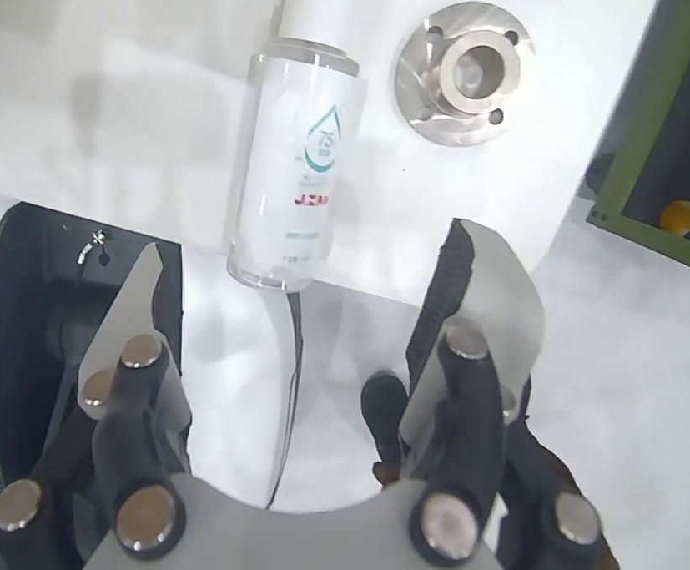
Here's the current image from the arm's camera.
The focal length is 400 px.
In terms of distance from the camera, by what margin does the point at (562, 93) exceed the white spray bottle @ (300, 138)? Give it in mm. 27 mm
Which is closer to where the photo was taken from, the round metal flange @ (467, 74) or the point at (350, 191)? The round metal flange @ (467, 74)
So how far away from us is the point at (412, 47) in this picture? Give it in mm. 160 mm
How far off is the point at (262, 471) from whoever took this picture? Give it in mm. 626 mm
